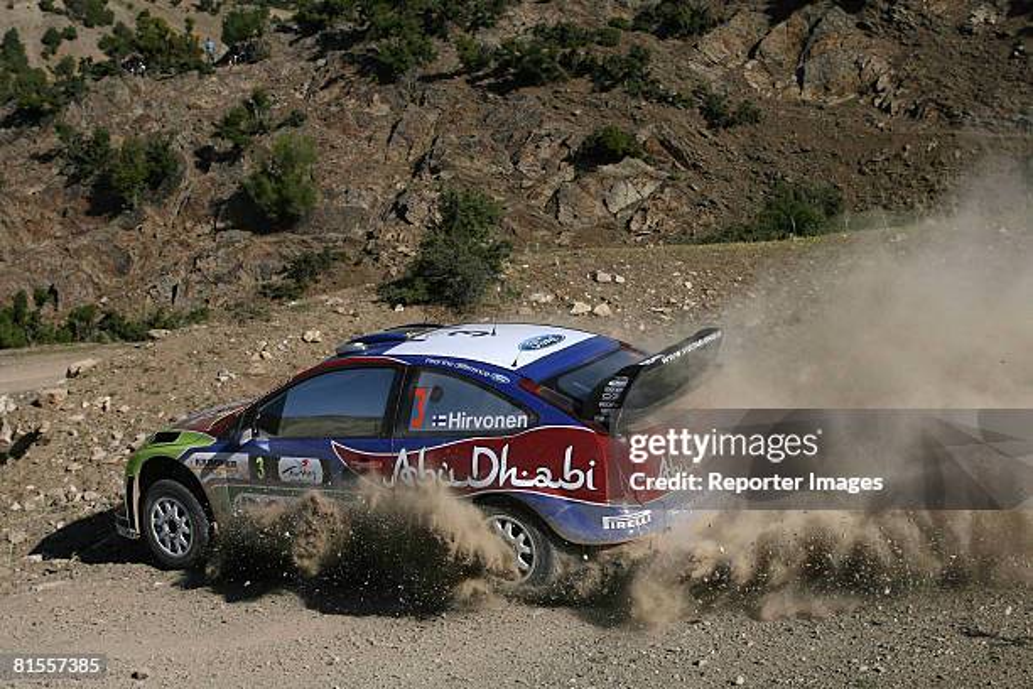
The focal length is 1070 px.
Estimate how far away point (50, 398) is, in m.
11.609
